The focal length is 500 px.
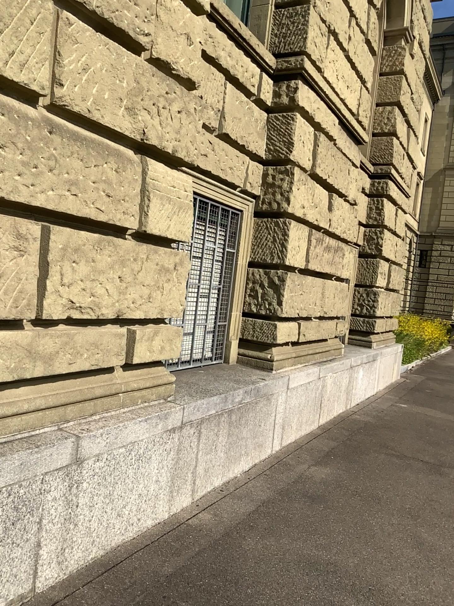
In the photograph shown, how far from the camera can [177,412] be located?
323cm

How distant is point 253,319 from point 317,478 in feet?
5.14

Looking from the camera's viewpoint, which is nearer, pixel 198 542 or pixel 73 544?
pixel 73 544

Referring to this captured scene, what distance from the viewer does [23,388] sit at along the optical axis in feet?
7.70

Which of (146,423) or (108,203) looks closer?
(108,203)

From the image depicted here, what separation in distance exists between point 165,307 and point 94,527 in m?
1.32

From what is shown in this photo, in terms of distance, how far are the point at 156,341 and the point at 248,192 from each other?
227 cm

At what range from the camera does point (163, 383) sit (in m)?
3.37

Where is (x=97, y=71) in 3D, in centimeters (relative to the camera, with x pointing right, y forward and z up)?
(-65, 256, 114)

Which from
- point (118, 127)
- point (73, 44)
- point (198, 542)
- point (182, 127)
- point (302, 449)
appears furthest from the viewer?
point (302, 449)

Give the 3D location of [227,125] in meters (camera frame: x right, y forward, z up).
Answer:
(0.01, 4.29, 1.45)

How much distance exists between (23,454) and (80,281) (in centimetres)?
86

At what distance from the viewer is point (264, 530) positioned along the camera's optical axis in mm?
3193

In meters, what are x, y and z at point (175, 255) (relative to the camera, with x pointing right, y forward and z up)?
(-0.32, 3.20, 0.26)

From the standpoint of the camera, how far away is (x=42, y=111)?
228 centimetres

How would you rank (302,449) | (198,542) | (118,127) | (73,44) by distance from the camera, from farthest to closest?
(302,449)
(198,542)
(118,127)
(73,44)

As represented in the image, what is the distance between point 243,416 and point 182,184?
2000 mm

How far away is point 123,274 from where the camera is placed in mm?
2844

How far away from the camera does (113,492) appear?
2.76 m

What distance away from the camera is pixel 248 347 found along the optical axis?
4.98 m

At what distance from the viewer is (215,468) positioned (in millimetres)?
3828

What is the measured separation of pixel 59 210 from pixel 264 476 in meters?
2.81

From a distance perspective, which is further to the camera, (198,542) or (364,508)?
(364,508)
